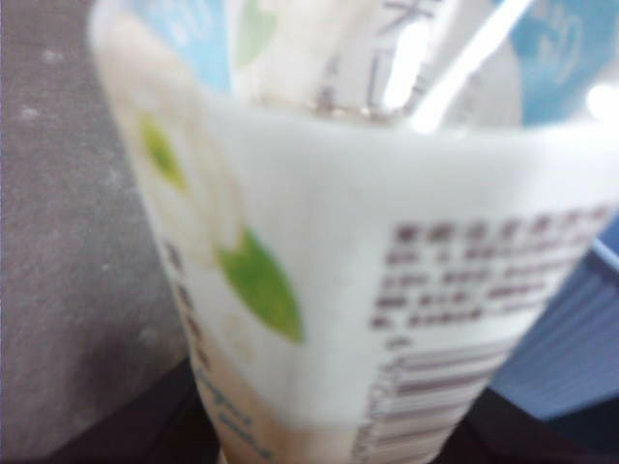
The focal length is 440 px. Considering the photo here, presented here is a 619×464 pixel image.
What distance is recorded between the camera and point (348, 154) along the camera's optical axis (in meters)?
0.06

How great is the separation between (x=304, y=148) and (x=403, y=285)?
0.03 m

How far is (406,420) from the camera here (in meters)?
0.07

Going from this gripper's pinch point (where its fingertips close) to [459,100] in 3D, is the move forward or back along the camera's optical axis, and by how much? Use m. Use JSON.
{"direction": "forward", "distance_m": 0.041}

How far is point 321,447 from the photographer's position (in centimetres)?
7.1

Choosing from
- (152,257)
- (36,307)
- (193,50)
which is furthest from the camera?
(152,257)

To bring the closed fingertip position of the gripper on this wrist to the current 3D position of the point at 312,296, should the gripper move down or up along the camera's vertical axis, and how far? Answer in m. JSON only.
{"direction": "up", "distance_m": 0.020}

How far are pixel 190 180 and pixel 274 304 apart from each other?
0.03m

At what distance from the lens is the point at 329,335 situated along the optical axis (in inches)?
2.54

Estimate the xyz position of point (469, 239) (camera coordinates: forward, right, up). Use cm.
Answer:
(6.4, 2.2, -0.1)

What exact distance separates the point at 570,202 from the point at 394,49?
113 millimetres

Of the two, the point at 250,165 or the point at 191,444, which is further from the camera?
the point at 191,444

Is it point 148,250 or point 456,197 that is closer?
point 456,197

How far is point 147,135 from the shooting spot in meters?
0.08

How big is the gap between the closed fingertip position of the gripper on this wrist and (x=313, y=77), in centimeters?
8.6

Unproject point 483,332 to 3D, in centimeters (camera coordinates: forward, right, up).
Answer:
(7.0, 2.6, -1.6)

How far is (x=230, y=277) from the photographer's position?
0.07 m

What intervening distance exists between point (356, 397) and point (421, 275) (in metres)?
0.02

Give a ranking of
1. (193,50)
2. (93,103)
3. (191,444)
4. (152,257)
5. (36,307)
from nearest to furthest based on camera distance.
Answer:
1. (191,444)
2. (193,50)
3. (36,307)
4. (152,257)
5. (93,103)

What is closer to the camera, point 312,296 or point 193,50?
point 312,296

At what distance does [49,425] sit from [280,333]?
0.15 metres

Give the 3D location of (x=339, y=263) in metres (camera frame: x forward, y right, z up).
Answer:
(0.063, 0.003, -0.004)

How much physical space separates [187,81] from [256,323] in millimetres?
60

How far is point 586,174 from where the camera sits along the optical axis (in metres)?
0.07

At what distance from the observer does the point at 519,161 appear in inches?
2.50

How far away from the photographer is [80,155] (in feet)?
0.86

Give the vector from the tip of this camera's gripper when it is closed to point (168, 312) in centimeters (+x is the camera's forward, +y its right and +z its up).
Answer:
(8.1, -7.0, -0.8)
